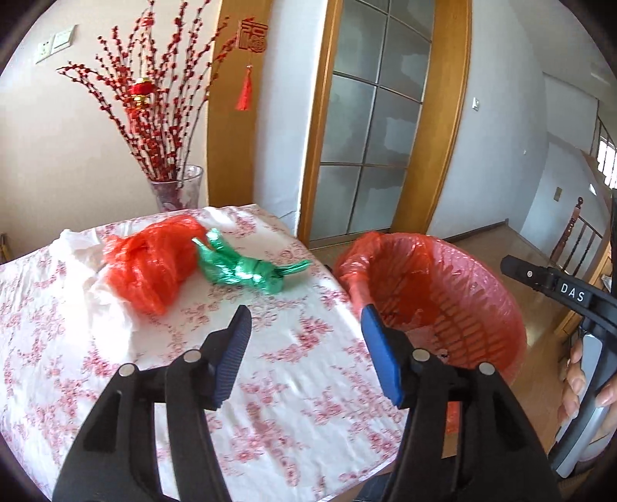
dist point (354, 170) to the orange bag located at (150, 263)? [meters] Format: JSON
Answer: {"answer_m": 1.340}
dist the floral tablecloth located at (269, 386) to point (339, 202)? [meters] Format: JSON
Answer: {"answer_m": 1.368}
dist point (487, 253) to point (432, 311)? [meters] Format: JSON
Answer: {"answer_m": 2.186}
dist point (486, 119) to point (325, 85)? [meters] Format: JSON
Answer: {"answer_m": 1.495}
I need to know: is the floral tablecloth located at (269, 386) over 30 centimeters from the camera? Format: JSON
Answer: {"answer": false}
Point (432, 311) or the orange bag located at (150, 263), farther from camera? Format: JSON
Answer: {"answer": "point (432, 311)"}
